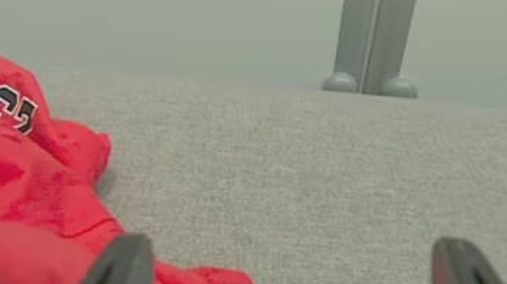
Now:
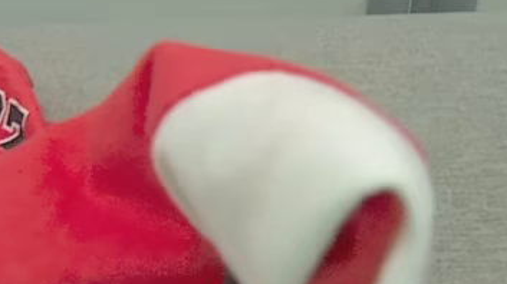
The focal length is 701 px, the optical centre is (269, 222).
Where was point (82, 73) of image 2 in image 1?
[77, 97]
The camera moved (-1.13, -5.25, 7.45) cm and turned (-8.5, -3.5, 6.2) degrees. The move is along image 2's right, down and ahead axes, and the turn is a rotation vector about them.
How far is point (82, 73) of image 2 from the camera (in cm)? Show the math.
Match in image 1: (77, 97)
Lens distortion: small
Corrected for the turn = (77, 97) rotated by (8.5, 3.5, -6.2) degrees = (98, 9)
Parallax in y = 9 - 73 = -64 px
Pixels from centre = 9 - 222 = -213 px
Depth = (focal length * move down - pixels from centre * move ahead) / parallax = (701 * (-5.25) - (-213) * 7.45) / (-64) = (-3680.25 - (-1586.85)) / (-64) = -2093.4 / (-64) = 32.7 cm
